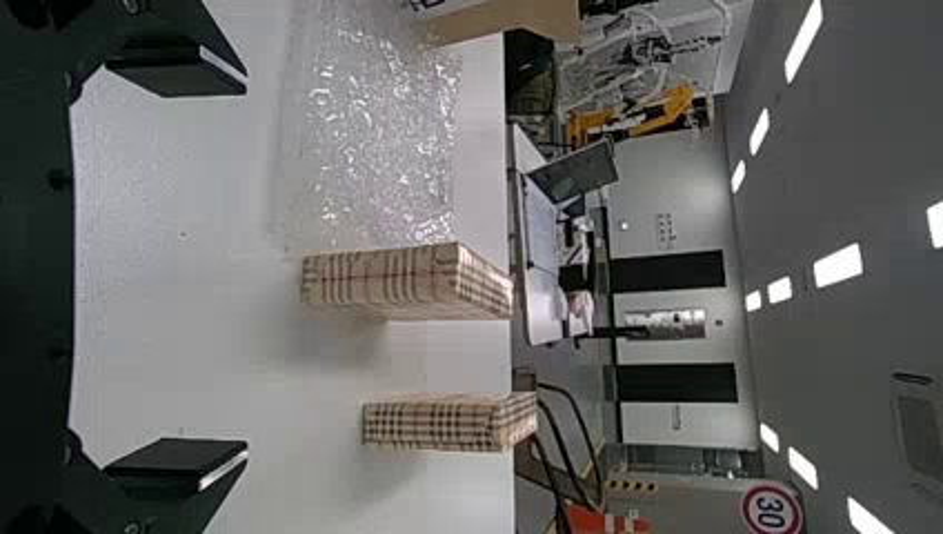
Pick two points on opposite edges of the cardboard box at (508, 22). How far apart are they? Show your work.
True size ≈ 14.5 cm
Endpoints: (425, 22), (579, 22)
Size in the image = 579 - 425 = 154 px
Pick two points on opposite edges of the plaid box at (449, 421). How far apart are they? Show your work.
True size ≈ 3.4 cm
Endpoints: (449, 396), (450, 449)
Size in the image = √((450 - 449)² + (449 - 396)²) = 53 px
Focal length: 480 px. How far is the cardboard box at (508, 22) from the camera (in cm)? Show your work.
Depth = focal length · true size / size in the image = 480 · 14.5 / 154 = 45.2 cm
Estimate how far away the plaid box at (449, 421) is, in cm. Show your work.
Depth = focal length · true size / size in the image = 480 · 3.4 / 53 = 30.8 cm
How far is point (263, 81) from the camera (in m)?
0.274
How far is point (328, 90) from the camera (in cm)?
31.0
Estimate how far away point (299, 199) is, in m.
0.288
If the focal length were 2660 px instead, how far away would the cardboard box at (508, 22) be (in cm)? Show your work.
Depth = focal length · true size / size in the image = 2660 · 14.5 / 154 = 250.5 cm
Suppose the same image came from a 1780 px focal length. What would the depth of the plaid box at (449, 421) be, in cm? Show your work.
Depth = focal length · true size / size in the image = 1780 · 3.4 / 53 = 114.2 cm
